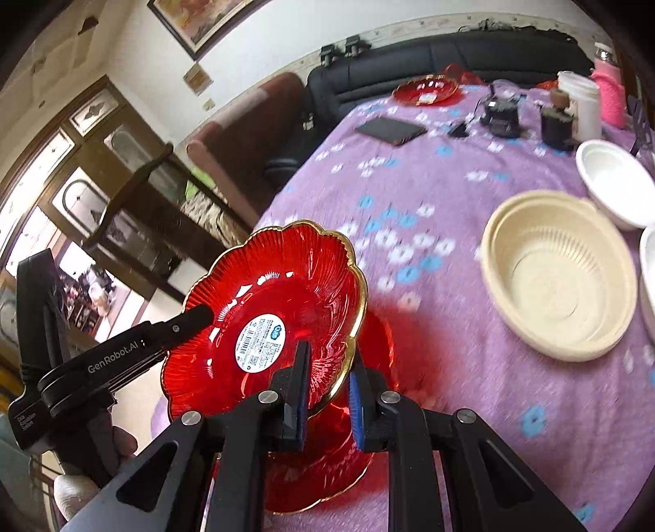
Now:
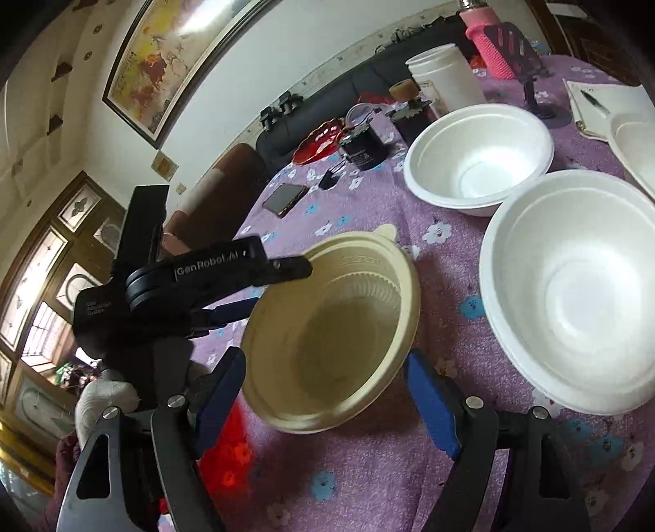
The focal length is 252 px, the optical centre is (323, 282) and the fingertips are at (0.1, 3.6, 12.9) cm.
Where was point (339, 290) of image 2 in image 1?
[533, 236]
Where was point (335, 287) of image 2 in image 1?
[531, 233]
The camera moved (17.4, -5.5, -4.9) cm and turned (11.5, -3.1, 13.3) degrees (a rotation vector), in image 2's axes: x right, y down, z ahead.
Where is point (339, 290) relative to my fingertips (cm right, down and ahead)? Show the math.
Same point in image 1: (533, 236)
Lens distortion: too large to triangulate
Depth by eye ≈ 20.7 cm
Right of the camera = (x − centre x) × depth / focal length = (339 − 323) × 20.7 / 252 = 1.3 cm
Down from the camera = (y − centre y) × depth / focal length = (290 − 282) × 20.7 / 252 = 0.7 cm
From the fingertips = (right, down, depth) − fingertips = (1.3, 0.7, 20.7) − (0.1, 3.6, 12.9) = (1.2, -2.9, 7.8) cm
Would closing now pinch that exact spot? no
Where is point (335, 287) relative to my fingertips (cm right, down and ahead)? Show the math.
Same point in image 1: (531, 233)
Lens distortion: too large to triangulate
Depth by eye ≈ 21.0 cm
Right of the camera = (x − centre x) × depth / focal length = (335 − 323) × 21.0 / 252 = 1.0 cm
Down from the camera = (y − centre y) × depth / focal length = (287 − 282) × 21.0 / 252 = 0.4 cm
From the fingertips = (right, down, depth) − fingertips = (1.0, 0.4, 21.0) − (0.1, 3.6, 12.9) = (0.9, -3.2, 8.1) cm
Would closing now pinch that exact spot? no
